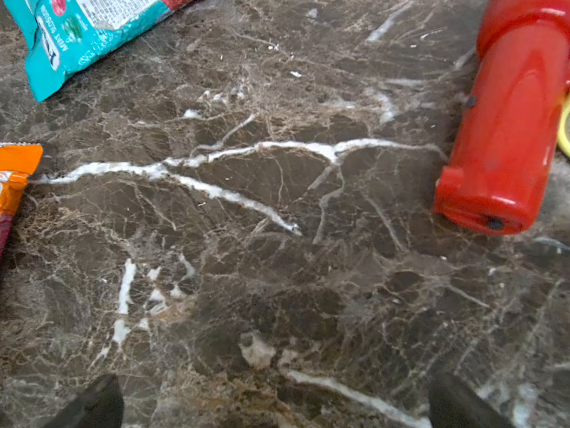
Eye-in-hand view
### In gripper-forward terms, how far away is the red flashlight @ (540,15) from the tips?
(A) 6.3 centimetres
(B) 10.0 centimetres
(B) 10.0 centimetres

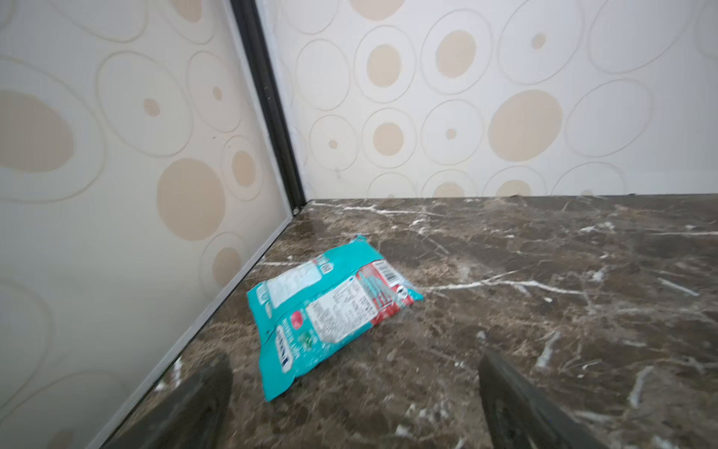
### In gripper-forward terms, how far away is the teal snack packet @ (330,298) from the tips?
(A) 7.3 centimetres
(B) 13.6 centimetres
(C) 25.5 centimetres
(B) 13.6 centimetres

